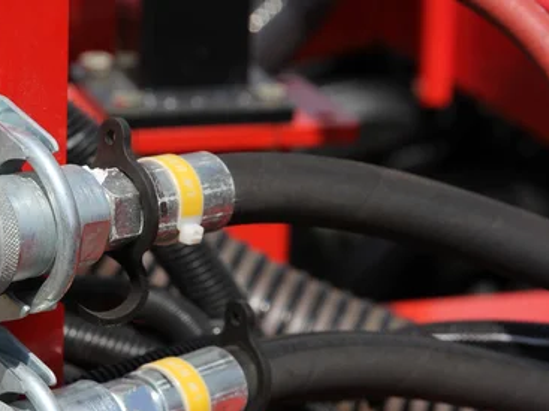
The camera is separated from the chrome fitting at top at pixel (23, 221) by 0.60 m.
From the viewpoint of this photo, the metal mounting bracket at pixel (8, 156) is 0.62 m away.
